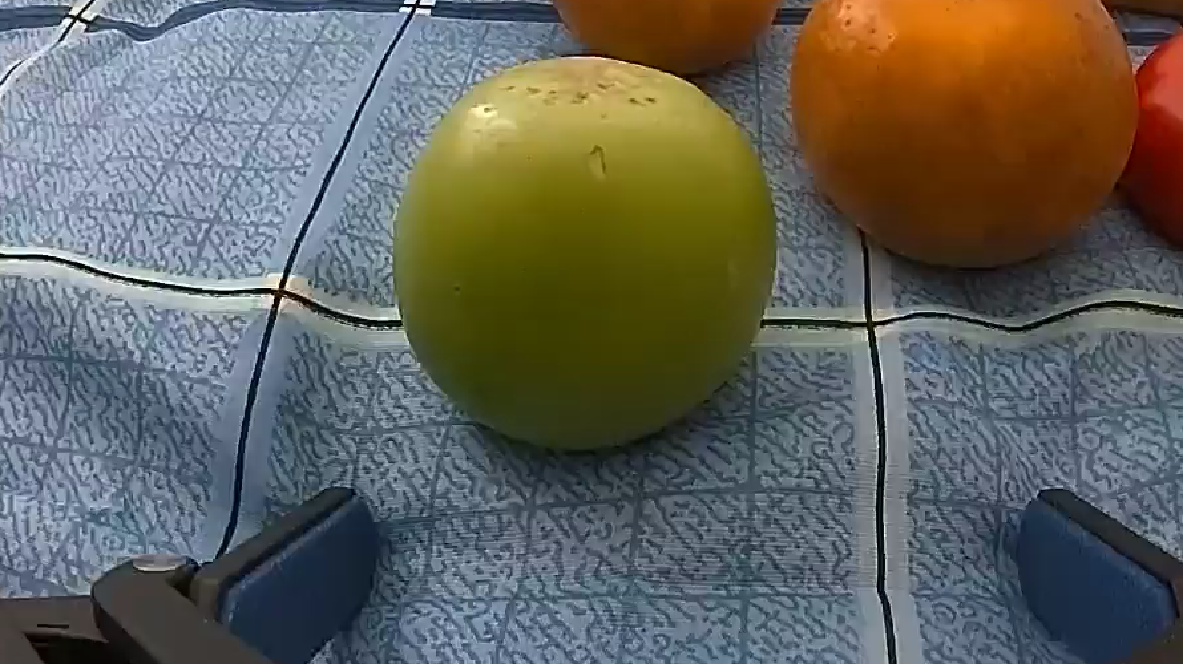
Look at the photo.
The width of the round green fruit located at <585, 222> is 5.5cm.
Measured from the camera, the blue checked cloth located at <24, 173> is 18.5cm away.
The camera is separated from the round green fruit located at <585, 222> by 12.8cm.
